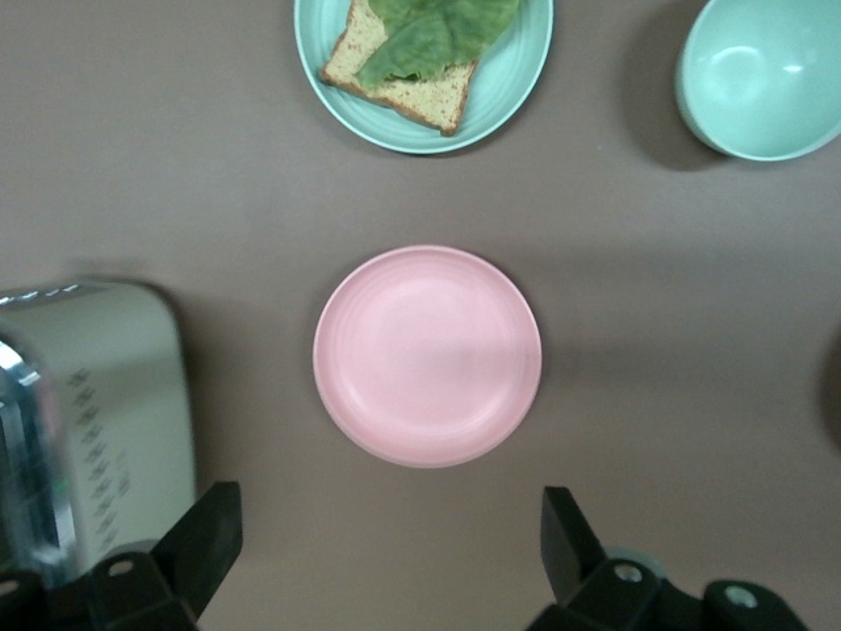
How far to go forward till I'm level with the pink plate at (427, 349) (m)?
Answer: Still 0.293 m.
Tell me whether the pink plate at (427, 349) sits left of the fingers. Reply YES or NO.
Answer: NO
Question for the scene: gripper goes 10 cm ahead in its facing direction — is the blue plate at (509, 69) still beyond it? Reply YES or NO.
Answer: YES
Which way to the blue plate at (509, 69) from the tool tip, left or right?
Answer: Right!
